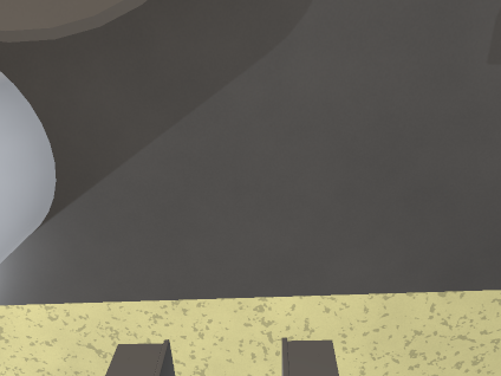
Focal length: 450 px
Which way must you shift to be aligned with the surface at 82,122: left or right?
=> Left.
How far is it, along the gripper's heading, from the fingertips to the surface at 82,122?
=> 76 mm.
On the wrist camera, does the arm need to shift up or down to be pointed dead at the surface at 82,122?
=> Up.
